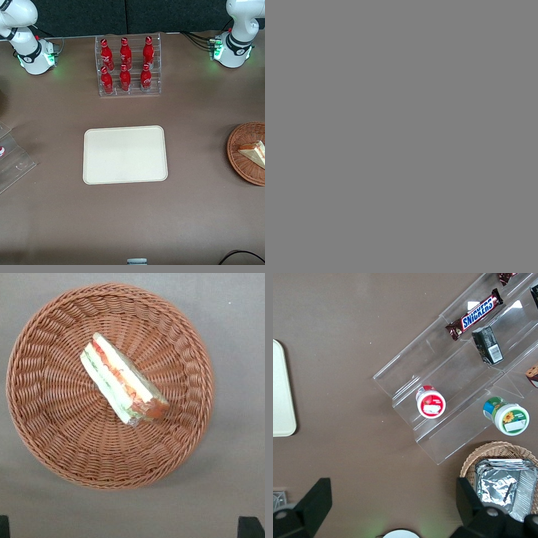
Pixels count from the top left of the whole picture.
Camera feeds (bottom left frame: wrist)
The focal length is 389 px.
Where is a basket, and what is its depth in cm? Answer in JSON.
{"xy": [40, 403], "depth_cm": 58.9}
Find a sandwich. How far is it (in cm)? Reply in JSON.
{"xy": [124, 380], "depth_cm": 49.3}
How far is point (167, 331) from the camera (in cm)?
55.9
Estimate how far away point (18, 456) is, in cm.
62.1
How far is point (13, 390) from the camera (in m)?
0.549
